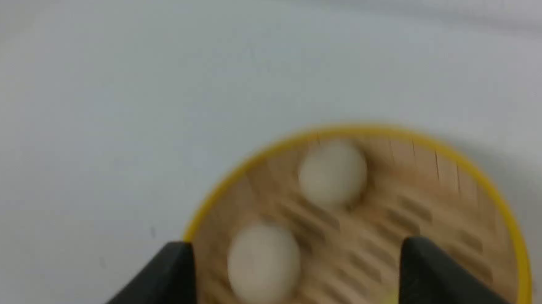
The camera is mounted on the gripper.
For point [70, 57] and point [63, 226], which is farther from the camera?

point [70, 57]

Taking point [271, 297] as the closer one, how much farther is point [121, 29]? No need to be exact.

39 cm

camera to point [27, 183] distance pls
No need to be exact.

59 cm

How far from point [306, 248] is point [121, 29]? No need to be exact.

48 cm

